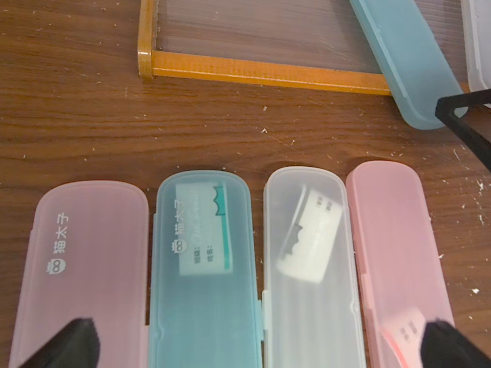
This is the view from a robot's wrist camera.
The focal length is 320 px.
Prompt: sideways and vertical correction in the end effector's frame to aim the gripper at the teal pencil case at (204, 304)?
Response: 4.6 centimetres to the left, 10.6 centimetres down

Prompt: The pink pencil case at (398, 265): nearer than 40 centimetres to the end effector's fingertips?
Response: yes

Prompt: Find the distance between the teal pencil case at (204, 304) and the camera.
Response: 22.4 centimetres

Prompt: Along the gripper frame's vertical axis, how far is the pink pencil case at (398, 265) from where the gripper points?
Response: 11.8 centimetres down

